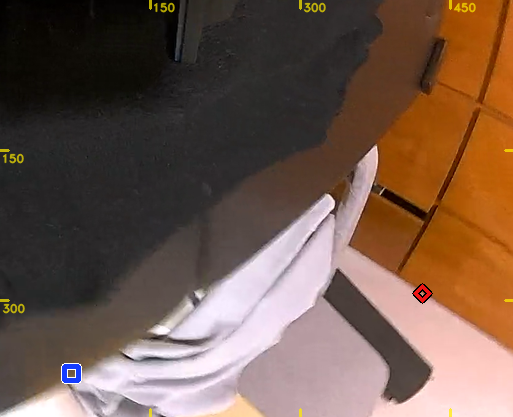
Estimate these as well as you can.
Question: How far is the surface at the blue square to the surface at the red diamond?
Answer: approximately 148.2 cm

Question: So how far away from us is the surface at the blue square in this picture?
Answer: approximately 26.2 cm

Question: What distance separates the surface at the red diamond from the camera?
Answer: approximately 145.7 cm

